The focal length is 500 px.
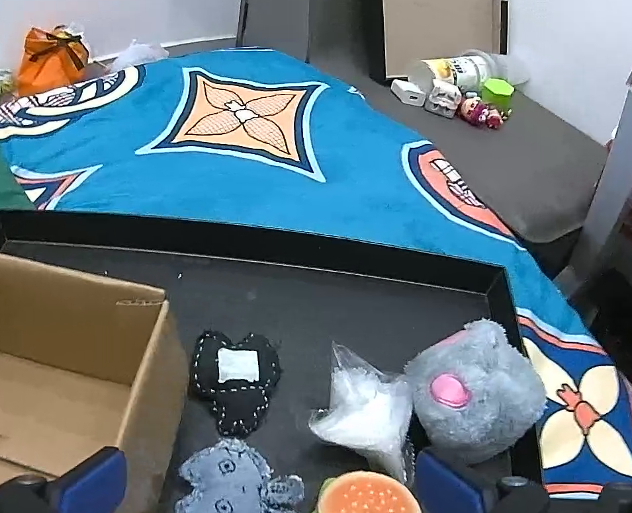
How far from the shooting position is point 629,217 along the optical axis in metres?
0.549

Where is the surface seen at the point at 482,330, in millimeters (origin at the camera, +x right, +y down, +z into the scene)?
(98, 40, 274)

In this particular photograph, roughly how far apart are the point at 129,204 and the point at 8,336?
17.8cm

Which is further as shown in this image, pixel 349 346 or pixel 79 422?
pixel 349 346

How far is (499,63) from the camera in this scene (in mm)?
772

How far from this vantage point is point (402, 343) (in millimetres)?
343

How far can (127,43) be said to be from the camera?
1395 millimetres

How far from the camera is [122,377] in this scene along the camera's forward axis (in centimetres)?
26.9

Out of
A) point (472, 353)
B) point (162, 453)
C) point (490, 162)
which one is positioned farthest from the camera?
point (490, 162)

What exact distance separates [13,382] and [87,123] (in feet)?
1.037

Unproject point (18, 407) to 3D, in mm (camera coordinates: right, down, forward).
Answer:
(-179, 86, 247)

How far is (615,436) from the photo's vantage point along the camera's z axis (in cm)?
32.2

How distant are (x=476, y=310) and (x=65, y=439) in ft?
1.015

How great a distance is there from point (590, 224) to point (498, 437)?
1.387 feet

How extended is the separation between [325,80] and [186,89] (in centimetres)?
17.6

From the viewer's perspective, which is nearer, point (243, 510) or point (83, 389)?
point (243, 510)

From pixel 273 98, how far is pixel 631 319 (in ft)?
2.147

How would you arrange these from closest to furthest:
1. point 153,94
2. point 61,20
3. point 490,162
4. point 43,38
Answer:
1. point 153,94
2. point 490,162
3. point 43,38
4. point 61,20

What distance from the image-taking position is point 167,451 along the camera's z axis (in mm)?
224

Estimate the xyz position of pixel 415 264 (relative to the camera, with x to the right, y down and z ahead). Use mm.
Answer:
(75, 5, 370)

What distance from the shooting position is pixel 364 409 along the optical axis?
0.260m

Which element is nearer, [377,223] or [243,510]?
[243,510]

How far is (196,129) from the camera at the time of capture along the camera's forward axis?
496 millimetres
